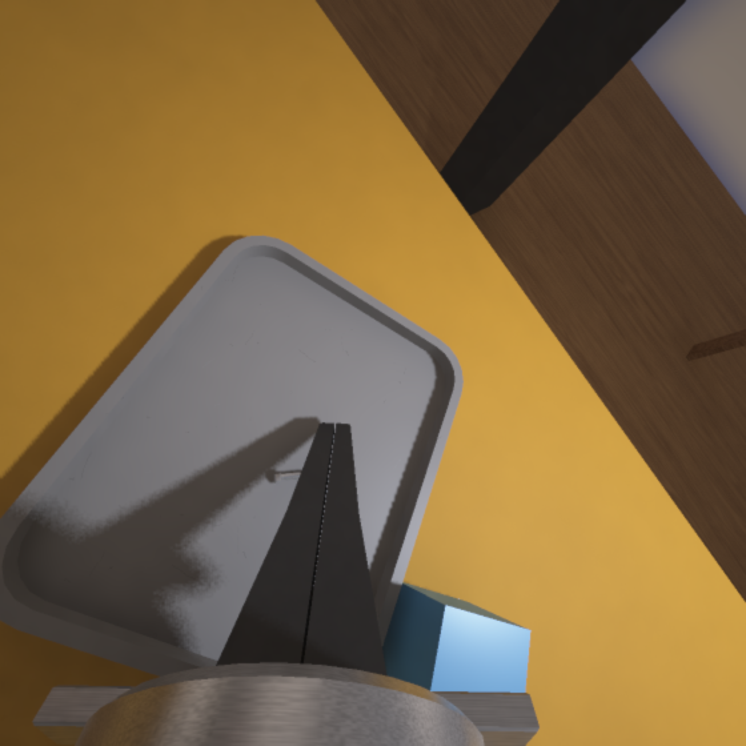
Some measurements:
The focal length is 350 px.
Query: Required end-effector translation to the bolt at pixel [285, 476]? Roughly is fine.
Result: Left by 2 cm; down by 1 cm; back by 2 cm
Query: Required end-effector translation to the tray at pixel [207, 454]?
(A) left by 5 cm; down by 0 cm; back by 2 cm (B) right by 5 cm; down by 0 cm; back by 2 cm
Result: A
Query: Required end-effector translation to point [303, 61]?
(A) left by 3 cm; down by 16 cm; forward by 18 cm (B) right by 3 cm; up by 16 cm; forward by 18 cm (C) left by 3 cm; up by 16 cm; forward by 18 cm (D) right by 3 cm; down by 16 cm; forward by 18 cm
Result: C
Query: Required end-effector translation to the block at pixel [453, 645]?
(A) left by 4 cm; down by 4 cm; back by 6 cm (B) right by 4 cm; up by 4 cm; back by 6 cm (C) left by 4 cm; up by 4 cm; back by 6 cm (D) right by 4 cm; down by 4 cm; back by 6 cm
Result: D
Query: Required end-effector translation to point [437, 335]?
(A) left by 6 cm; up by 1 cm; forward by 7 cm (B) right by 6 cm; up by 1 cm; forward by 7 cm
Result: B
